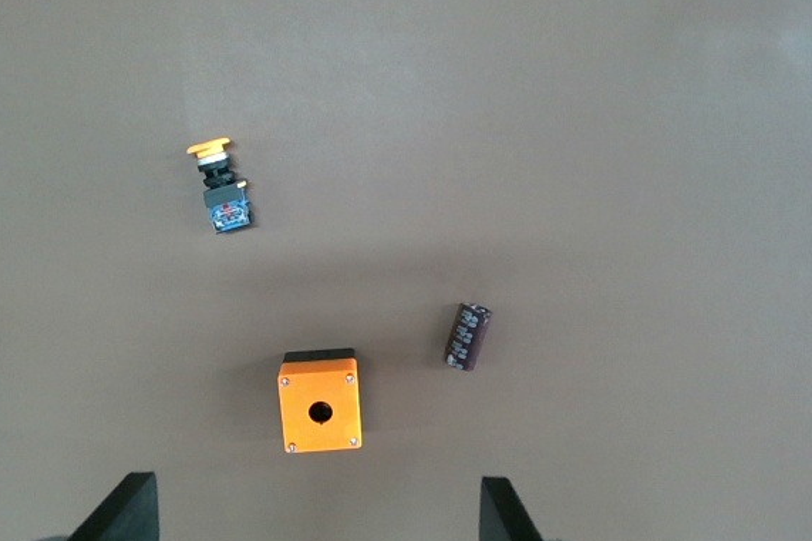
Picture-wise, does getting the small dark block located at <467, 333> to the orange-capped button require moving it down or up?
up
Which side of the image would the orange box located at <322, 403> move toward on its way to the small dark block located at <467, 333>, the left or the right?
right
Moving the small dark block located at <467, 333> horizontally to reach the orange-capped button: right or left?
left
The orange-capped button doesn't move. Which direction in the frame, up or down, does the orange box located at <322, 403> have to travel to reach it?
up
